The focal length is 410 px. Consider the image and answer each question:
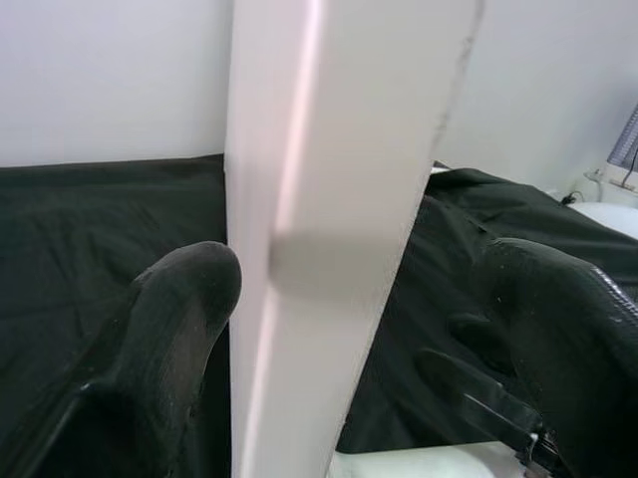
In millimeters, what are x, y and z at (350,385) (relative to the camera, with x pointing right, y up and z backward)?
(10, -56, -152)

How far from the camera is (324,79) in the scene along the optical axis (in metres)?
0.094

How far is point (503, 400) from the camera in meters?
0.257

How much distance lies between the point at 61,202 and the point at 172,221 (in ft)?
0.376

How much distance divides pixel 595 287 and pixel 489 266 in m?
0.027

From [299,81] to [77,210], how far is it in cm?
39.7

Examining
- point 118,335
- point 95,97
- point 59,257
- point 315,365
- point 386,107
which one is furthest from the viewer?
point 95,97

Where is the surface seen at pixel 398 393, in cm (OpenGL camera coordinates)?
(5.3, -11.2, -28.9)

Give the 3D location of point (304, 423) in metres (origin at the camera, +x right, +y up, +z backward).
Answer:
(-0.008, -0.074, -0.159)

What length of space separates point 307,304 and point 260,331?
1.9cm

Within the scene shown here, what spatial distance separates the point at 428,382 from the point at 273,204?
234 millimetres

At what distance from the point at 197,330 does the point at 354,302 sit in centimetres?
6.1

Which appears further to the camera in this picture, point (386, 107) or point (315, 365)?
point (315, 365)

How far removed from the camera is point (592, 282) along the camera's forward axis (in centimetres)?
7.0

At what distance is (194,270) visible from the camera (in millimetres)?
82

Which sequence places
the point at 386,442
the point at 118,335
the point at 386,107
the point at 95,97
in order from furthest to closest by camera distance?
1. the point at 95,97
2. the point at 386,442
3. the point at 386,107
4. the point at 118,335

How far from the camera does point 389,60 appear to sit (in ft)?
0.305

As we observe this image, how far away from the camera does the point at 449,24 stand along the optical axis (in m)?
0.089

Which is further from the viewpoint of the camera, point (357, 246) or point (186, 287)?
point (357, 246)

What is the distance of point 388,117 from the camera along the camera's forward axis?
3.94 inches

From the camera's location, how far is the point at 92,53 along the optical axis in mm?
483

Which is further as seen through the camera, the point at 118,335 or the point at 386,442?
the point at 386,442

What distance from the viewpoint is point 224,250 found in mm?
99
